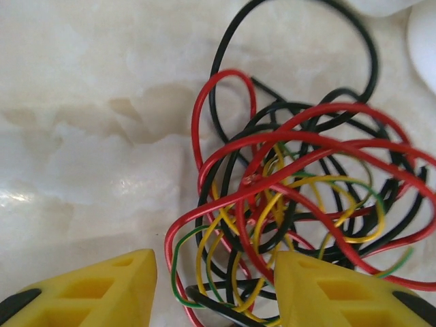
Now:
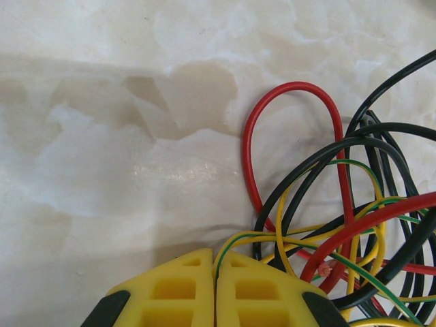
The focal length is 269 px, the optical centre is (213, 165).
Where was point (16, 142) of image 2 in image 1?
[30, 152]
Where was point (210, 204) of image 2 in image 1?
[181, 191]
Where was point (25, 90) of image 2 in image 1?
[35, 115]
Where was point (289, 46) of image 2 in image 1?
[237, 64]
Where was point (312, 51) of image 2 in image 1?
[257, 66]
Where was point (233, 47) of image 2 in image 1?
[190, 69]
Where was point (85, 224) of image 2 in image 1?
[84, 210]
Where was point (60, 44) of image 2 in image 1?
[58, 80]
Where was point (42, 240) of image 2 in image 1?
[54, 223]
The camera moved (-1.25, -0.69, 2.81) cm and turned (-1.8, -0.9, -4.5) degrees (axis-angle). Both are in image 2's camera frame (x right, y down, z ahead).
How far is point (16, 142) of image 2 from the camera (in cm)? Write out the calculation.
In image 1: (30, 152)
Lens distortion: small
Without the rotation = (30, 152) rotated by (1.8, 0.9, 4.5) degrees = (38, 130)
Parallax in x = 38 - 16 = 22 px
Pixels from centre = 38 - 213 = -175 px
Depth = (focal length * move right - pixels from centre * move ahead) / parallax = (269 * (-1.25) - (-175) * 2.81) / 22 = (-336.25 - (-491.75)) / 22 = 155.5 / 22 = 7.1 cm
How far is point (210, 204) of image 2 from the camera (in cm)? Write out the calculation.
In image 1: (181, 191)
Lens distortion: small
Without the rotation = (181, 191) rotated by (1.8, 0.9, 4.5) degrees = (184, 180)
Parallax in x = 184 - 210 = -26 px
Pixels from centre = 184 - 213 = -29 px
Depth = (focal length * move right - pixels from centre * move ahead) / parallax = (269 * (-1.25) - (-29) * 2.81) / (-26) = (-336.25 - (-81.49)) / (-26) = -254.76 / (-26) = 9.8 cm
